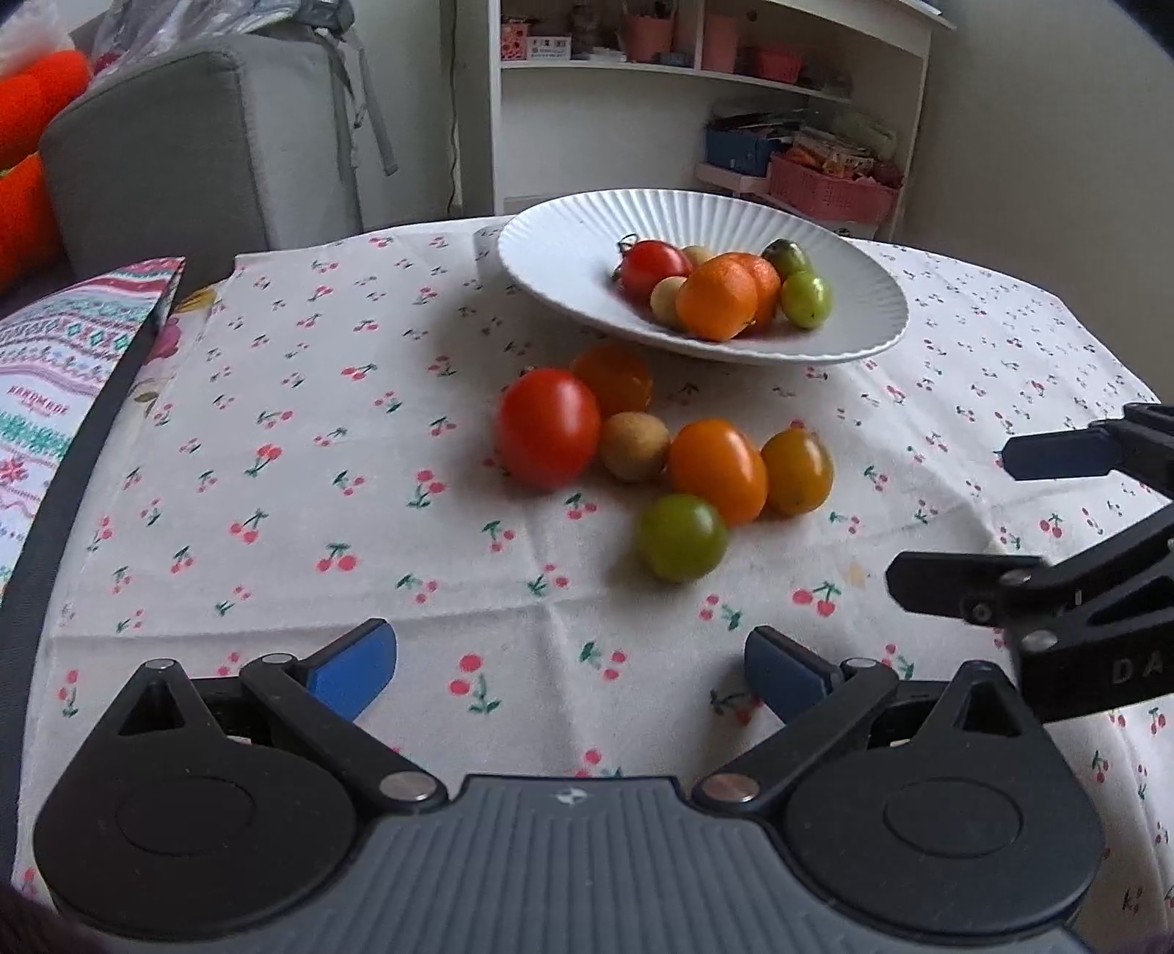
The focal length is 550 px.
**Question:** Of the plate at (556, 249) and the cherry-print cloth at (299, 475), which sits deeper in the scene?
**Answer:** The plate

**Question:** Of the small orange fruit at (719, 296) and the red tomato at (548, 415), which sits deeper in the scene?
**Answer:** The small orange fruit

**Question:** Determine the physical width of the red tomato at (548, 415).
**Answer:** 0.035 metres

